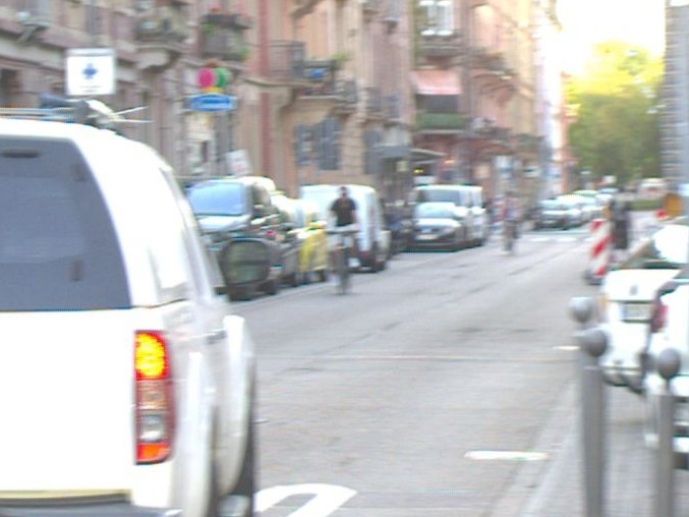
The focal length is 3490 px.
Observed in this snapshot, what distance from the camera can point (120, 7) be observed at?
62.5 meters

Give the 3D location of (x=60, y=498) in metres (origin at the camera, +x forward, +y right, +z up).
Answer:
(9.70, -0.79, -0.66)

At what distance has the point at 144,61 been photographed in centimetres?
5963

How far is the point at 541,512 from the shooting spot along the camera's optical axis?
58.1 ft

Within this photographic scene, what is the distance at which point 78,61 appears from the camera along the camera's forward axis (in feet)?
191

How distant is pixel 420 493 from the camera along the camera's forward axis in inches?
740

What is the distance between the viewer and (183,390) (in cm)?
981

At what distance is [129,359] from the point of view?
9.69m

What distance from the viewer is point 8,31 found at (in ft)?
172

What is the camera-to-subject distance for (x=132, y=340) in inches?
383
